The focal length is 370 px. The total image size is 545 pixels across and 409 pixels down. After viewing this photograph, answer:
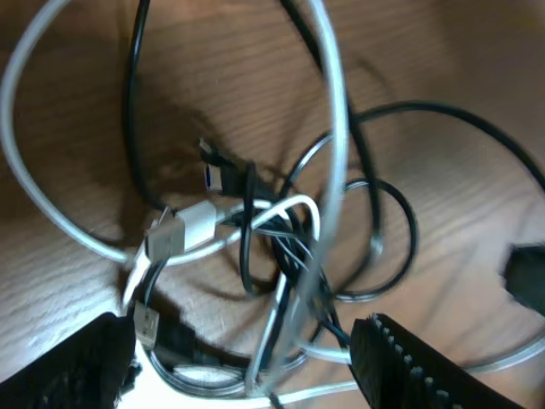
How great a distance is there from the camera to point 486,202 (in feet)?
0.900

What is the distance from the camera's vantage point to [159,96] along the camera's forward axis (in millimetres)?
146

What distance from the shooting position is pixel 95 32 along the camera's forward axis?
0.431 ft

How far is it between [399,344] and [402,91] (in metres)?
0.176

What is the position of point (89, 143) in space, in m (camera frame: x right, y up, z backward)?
(-0.069, 0.023, -0.133)

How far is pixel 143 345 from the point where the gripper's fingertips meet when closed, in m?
0.068

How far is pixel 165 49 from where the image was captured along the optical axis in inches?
5.73

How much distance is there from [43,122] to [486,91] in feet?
0.890

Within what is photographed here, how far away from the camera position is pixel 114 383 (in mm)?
89

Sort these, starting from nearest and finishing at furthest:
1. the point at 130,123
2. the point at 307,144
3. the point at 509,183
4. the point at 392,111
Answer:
the point at 130,123 < the point at 307,144 < the point at 392,111 < the point at 509,183

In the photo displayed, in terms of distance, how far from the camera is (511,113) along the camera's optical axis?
282 mm

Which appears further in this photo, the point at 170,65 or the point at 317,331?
the point at 317,331

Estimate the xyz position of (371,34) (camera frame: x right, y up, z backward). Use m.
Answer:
(0.053, 0.092, -0.204)

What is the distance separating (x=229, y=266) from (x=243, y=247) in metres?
0.016

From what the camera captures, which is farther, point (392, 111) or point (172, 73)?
point (392, 111)

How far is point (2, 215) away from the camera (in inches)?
4.73

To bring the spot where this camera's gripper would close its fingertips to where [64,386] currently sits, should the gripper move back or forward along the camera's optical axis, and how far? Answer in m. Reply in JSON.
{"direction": "back", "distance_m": 0.032}

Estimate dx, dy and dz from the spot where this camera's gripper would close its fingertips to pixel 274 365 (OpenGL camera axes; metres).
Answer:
(0.009, -0.047, -0.090)

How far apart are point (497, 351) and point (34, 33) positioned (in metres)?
0.358

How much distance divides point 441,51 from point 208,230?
19.4cm

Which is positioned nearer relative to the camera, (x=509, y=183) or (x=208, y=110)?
(x=208, y=110)

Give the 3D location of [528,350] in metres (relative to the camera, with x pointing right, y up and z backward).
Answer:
(0.216, -0.124, -0.325)

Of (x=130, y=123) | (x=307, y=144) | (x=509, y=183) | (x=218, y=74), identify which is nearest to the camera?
(x=130, y=123)

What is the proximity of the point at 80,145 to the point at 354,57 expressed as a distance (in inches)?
5.68

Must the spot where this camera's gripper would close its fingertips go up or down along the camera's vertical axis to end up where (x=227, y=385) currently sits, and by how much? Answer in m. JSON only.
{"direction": "down", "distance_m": 0.052}

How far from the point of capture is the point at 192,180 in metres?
0.156

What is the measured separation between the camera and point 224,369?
0.170m
